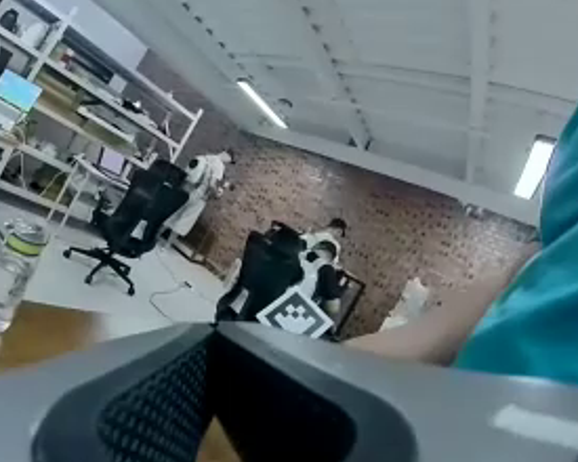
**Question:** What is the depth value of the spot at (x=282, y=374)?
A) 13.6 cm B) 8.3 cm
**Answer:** B

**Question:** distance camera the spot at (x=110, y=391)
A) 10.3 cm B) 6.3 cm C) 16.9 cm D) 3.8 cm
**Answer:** B

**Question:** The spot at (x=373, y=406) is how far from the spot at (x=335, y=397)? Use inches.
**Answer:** 0.3 in.

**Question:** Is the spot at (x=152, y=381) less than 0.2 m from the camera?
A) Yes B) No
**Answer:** A

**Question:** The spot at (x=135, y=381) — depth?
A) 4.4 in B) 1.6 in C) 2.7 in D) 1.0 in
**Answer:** C

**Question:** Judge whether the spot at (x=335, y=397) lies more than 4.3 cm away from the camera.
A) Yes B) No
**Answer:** A

